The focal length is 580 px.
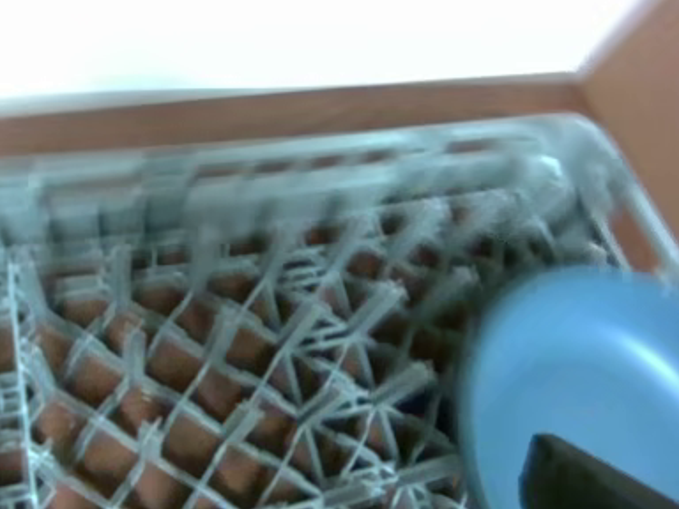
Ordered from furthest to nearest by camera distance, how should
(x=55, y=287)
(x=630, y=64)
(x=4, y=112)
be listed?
(x=630, y=64)
(x=4, y=112)
(x=55, y=287)

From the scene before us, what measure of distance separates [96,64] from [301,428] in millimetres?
317

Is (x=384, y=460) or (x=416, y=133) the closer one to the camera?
(x=384, y=460)

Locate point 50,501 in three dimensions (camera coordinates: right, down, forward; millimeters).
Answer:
(-170, 146, 312)

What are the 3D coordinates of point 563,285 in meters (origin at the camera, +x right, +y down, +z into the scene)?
(0.140, 0.020, 0.392)

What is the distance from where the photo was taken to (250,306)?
16.01 inches

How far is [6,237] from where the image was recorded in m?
0.343

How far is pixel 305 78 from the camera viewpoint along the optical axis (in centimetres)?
53.4

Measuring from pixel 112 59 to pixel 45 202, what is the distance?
15.6 cm

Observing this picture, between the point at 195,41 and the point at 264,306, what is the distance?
218 millimetres

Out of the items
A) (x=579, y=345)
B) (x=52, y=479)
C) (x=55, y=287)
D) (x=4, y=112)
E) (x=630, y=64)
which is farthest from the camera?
(x=630, y=64)

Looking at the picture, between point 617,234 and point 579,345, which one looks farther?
point 617,234

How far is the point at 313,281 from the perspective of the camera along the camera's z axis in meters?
0.431

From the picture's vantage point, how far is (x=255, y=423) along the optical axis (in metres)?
0.369

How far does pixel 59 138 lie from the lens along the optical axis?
44.0cm

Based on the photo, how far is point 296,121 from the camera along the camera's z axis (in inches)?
20.65

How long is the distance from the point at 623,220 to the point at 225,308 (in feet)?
1.002

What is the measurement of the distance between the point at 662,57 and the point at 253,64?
38.6 centimetres

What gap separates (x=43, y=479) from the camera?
0.314m

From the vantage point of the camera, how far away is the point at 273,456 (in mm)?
360

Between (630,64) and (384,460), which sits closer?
(384,460)

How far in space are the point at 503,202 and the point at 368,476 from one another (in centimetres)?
25.8

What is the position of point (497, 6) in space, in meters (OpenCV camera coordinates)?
(0.137, -0.220, 0.543)
